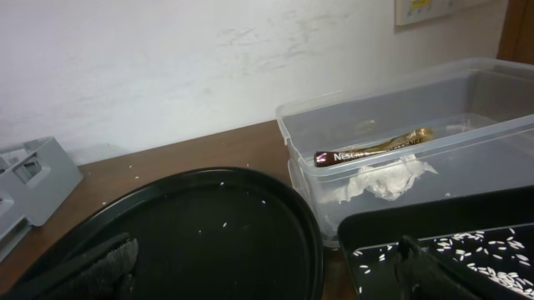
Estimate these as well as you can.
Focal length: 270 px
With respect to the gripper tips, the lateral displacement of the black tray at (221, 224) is 5.8 cm left.
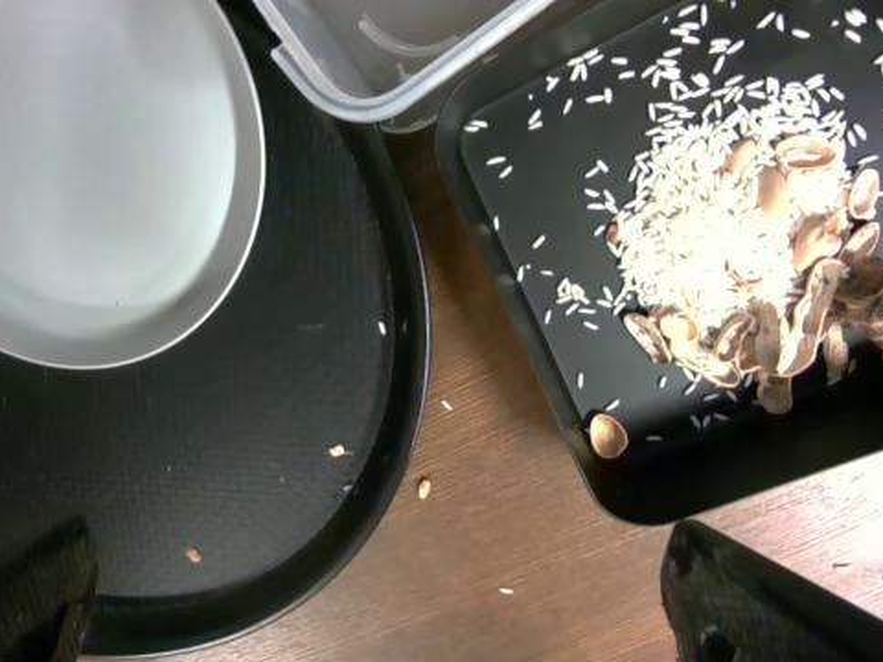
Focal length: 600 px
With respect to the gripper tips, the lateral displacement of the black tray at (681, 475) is 13.0 cm right.
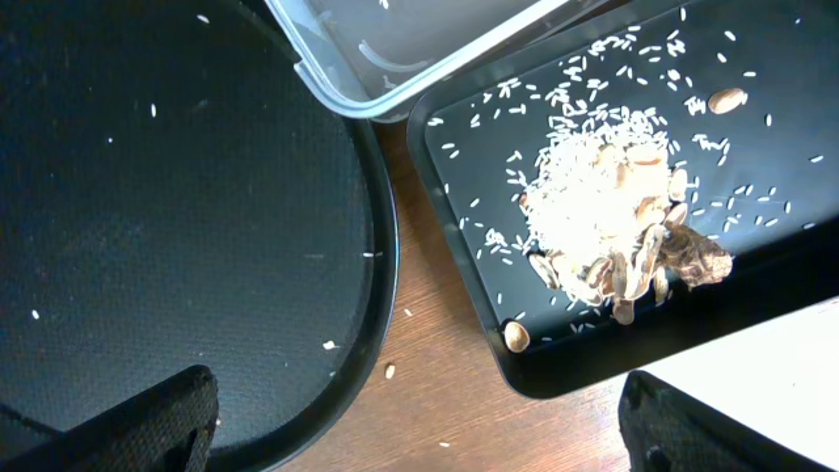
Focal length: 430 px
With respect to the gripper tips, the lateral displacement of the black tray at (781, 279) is 21.9 cm right.
